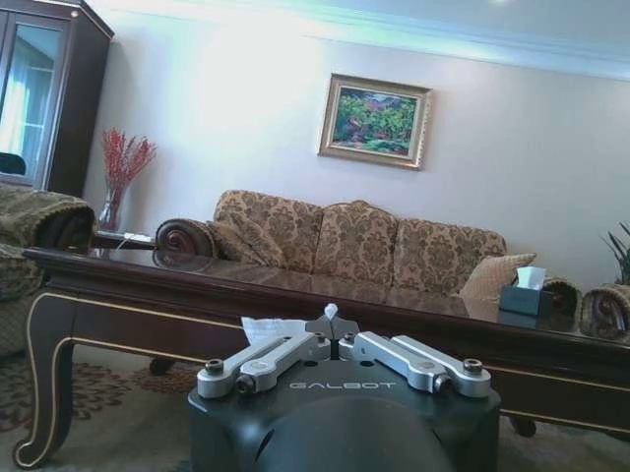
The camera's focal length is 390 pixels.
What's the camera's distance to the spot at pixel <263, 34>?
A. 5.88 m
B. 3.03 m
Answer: B
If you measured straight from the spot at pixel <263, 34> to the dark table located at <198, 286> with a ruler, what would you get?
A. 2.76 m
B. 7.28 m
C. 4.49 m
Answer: A
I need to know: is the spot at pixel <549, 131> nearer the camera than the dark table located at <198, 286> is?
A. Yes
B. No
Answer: B
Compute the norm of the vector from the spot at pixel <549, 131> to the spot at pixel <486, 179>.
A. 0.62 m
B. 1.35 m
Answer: A
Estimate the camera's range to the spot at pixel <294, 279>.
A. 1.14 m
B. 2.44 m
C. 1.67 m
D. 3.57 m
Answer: A
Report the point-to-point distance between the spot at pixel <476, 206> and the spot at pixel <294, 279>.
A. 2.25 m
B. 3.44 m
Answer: A
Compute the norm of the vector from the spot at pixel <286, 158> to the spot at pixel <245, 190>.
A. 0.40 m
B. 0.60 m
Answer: A
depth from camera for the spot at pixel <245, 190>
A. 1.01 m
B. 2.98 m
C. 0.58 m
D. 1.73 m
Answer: B
